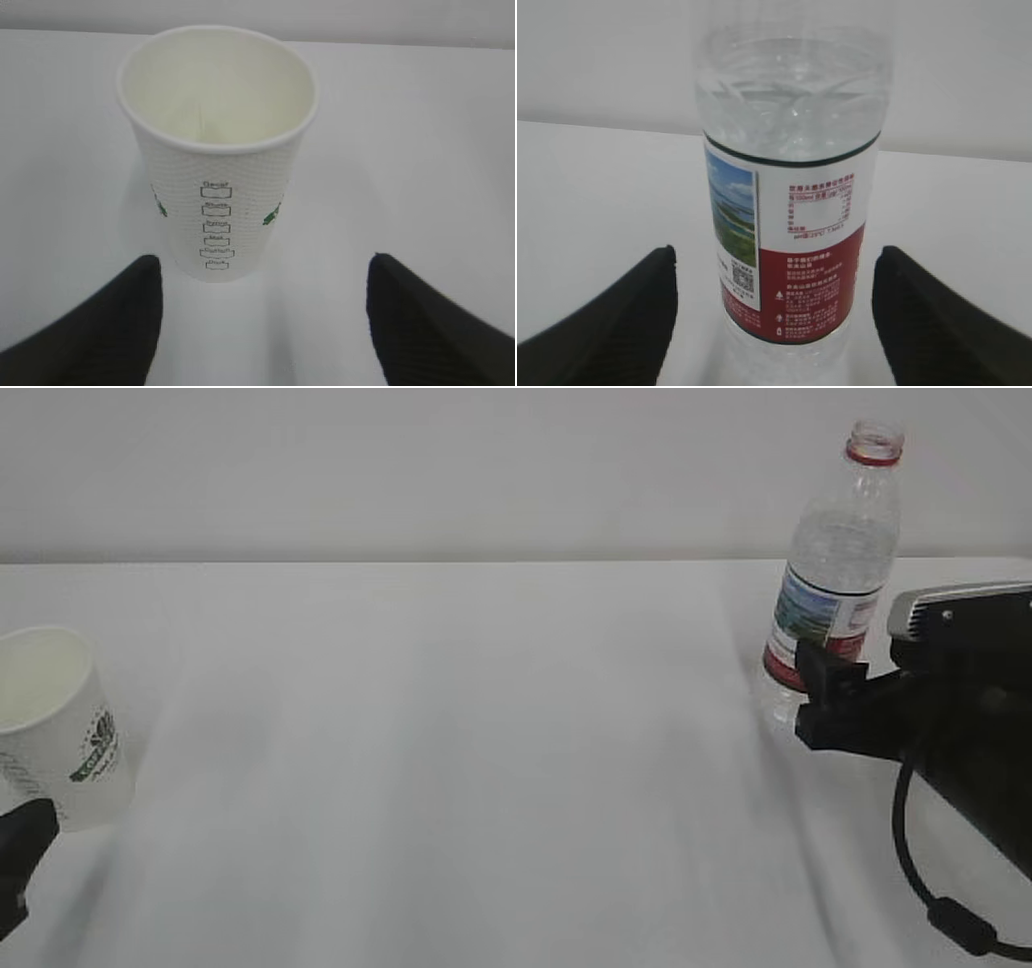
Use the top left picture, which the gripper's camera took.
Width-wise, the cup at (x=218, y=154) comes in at 0.072 metres.
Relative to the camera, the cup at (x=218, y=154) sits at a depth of 0.134 metres.
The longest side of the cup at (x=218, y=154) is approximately 0.110 metres.
